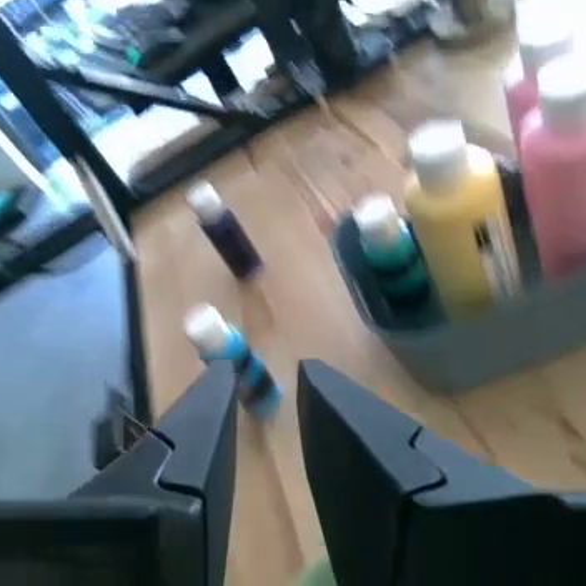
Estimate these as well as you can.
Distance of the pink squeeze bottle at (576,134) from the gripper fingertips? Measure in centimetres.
approx. 24.0 centimetres
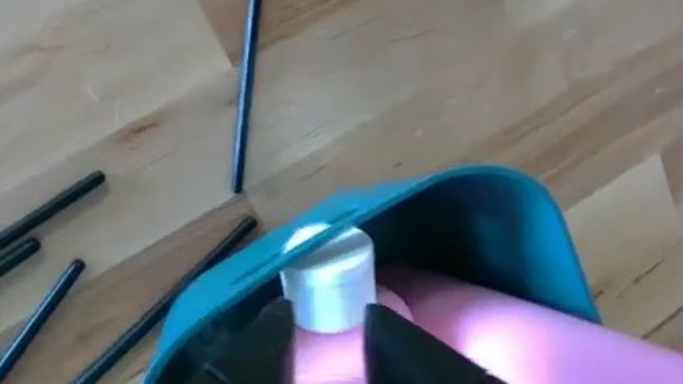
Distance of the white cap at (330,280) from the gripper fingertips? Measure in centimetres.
approx. 1.9 centimetres
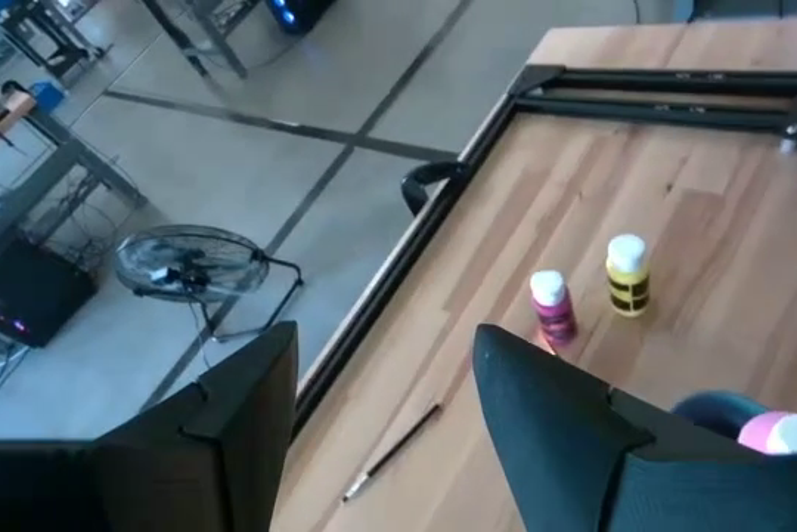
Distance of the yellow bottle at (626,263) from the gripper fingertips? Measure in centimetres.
approx. 37.9 centimetres
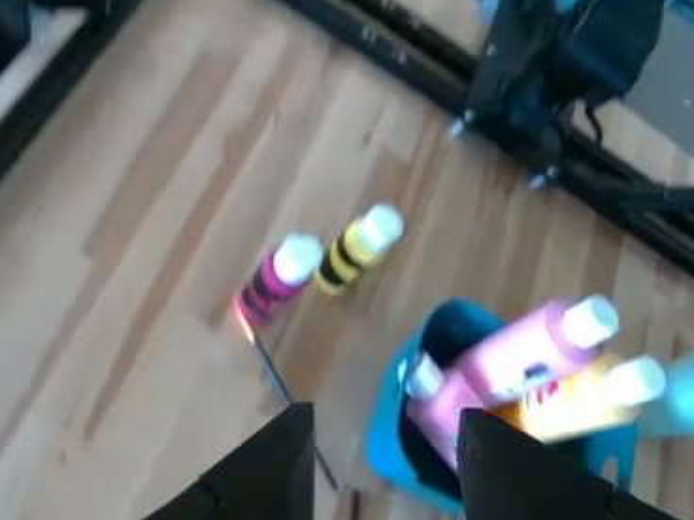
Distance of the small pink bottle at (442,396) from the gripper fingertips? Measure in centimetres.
approx. 33.0 centimetres
